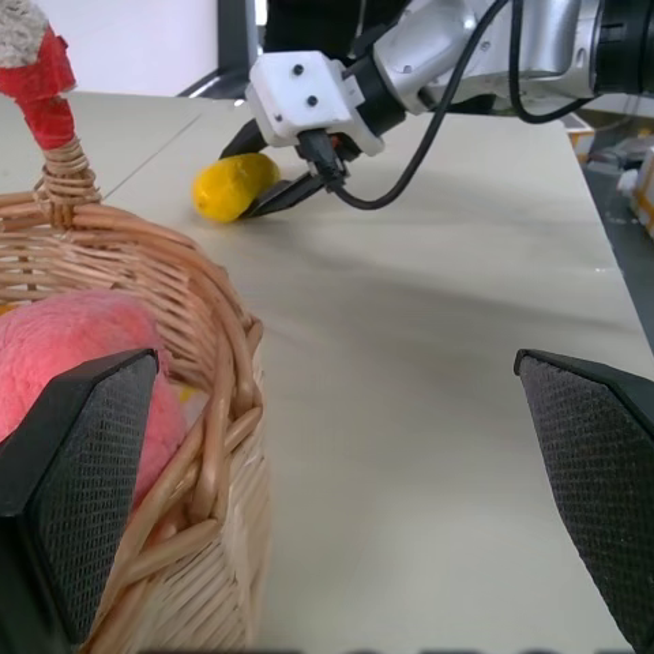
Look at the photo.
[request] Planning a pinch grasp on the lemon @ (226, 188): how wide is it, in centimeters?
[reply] 4.2 centimeters.
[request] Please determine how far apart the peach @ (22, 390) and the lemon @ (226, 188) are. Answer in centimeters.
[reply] 29.1 centimeters.
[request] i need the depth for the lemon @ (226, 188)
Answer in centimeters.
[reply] 39.3 centimeters.
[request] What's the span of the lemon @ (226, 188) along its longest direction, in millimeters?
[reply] 63 millimeters.
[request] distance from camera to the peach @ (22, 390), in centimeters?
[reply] 12.8 centimeters.
